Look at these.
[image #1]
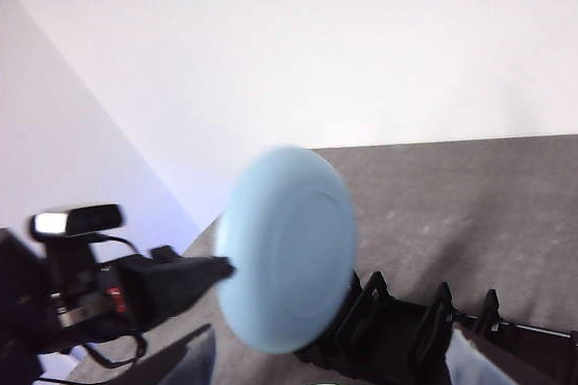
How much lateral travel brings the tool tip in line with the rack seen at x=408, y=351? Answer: right by 3.2 inches
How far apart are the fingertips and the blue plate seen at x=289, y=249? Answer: 10.9 inches
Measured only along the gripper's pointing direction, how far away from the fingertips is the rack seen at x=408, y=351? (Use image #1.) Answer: 12.0 inches
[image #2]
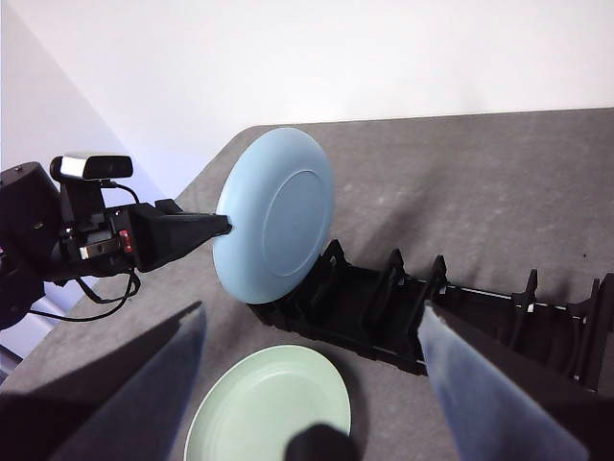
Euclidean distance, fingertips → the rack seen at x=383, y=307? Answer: 16.1 inches
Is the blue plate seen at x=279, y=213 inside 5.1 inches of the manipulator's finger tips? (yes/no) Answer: no
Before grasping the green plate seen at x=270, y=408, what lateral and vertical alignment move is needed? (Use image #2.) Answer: left by 2.0 inches and down by 12.3 inches
